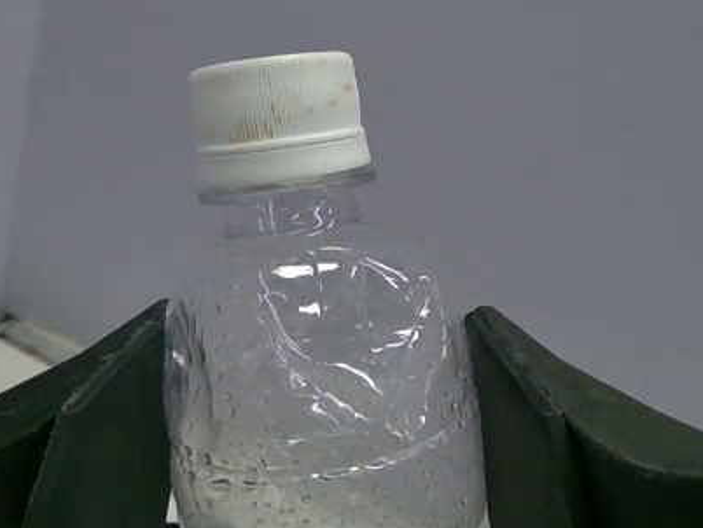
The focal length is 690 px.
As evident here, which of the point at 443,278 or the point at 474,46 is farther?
the point at 443,278

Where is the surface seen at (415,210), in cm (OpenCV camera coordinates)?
(5.1, -4.3, 54.8)

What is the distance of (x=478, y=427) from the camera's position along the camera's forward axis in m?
0.122

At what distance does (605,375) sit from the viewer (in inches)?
22.78

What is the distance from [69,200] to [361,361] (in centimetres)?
59.0

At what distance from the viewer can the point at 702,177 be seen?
0.477 meters

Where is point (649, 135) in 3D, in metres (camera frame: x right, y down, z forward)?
(0.209, -0.090, 0.473)

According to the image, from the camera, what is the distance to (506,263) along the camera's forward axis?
550 millimetres

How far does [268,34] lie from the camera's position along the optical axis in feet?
1.667

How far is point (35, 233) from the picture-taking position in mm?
668

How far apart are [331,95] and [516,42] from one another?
0.396 metres

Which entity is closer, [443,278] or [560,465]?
[560,465]

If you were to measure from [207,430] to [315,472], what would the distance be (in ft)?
0.064

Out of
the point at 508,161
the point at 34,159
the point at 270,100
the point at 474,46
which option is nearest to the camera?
the point at 270,100

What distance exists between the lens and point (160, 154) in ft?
1.919

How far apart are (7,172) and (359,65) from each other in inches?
14.00

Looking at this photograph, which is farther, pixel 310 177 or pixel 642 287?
pixel 642 287

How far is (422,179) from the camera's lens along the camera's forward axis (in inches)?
20.99

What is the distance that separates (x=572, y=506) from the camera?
0.266 ft

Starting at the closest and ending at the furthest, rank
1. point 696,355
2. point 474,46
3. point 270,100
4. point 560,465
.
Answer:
point 560,465
point 270,100
point 474,46
point 696,355

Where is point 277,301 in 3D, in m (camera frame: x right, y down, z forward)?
(-0.012, 0.006, 0.115)

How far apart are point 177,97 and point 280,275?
477 mm

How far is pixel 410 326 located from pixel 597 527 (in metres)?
0.051
